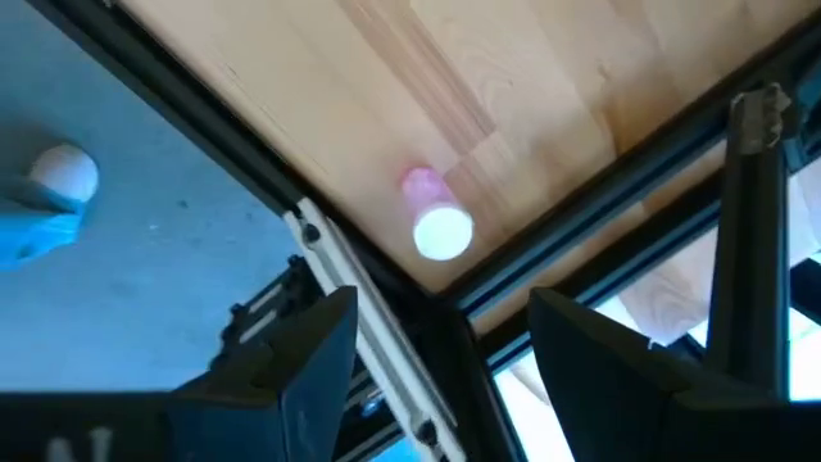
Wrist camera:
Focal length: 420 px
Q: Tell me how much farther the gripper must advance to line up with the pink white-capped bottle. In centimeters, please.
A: 7.5cm
